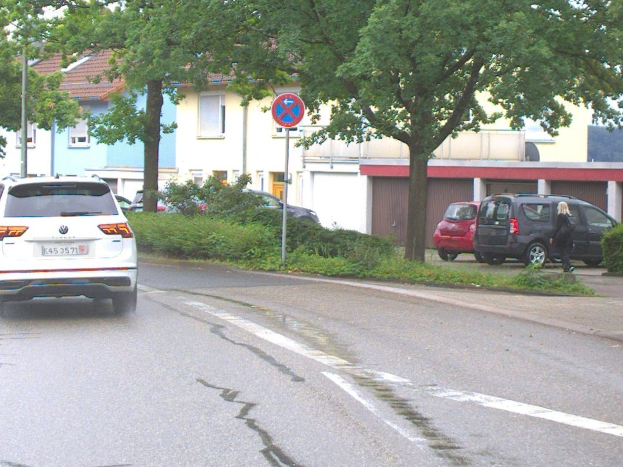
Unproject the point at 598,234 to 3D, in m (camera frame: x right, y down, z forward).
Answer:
(6.55, 0.02, 43.94)

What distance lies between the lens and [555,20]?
32.9m

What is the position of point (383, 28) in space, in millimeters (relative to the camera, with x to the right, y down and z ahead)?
(1379, -3880, 36472)

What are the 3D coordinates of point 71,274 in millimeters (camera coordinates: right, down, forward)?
(-2659, 456, 21130)

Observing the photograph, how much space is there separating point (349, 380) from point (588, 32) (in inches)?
722

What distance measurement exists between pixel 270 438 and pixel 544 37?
19.4 m

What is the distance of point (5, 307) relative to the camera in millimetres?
21326

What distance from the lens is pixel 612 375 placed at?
14871 mm

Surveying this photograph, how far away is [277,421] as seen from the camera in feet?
40.7

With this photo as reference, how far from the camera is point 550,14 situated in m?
32.5

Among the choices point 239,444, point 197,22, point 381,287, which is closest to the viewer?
point 239,444

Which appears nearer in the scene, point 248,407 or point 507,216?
point 248,407

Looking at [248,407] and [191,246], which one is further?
[191,246]

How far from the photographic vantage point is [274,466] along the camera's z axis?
1048cm

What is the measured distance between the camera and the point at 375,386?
579 inches

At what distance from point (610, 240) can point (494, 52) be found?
11.1 metres

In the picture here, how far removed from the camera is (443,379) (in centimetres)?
1492

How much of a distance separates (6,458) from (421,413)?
3140 millimetres

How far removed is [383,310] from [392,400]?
9242 mm

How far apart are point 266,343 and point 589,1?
15.9 metres

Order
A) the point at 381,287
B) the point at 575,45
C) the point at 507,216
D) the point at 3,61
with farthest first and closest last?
the point at 3,61, the point at 507,216, the point at 575,45, the point at 381,287

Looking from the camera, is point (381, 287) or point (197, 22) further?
point (197, 22)

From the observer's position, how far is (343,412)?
12880 millimetres
